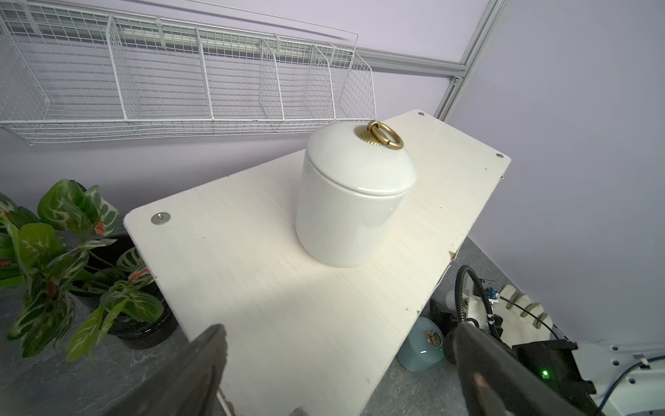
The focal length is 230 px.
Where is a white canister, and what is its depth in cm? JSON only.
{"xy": [358, 169], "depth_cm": 13.1}
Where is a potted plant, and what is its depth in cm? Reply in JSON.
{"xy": [61, 270], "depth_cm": 22.6}
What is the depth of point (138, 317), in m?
0.22
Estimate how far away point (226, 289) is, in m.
0.15
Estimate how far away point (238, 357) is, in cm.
12.8
